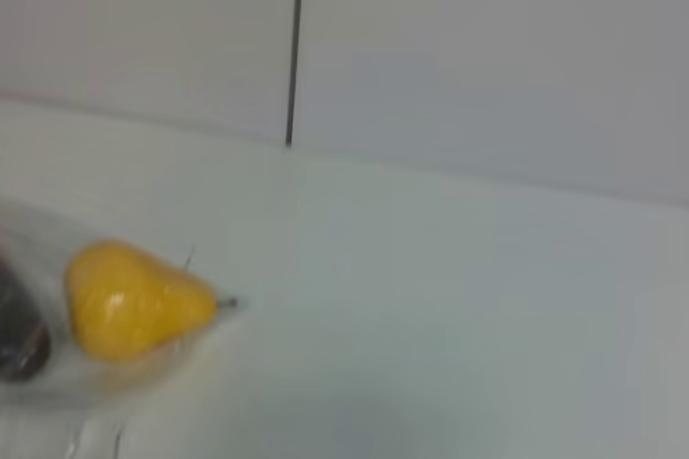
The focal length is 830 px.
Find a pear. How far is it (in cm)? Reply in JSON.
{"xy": [132, 297], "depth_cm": 51.3}
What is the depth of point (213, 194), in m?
0.686
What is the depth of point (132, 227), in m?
0.644
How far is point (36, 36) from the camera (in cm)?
71.1
